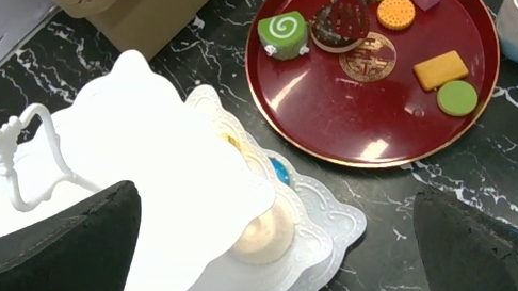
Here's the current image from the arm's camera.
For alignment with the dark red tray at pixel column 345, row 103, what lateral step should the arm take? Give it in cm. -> Probably 7.9 centimetres to the right.
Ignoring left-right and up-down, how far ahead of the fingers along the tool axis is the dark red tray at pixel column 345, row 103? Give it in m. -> Around 0.304 metres to go.
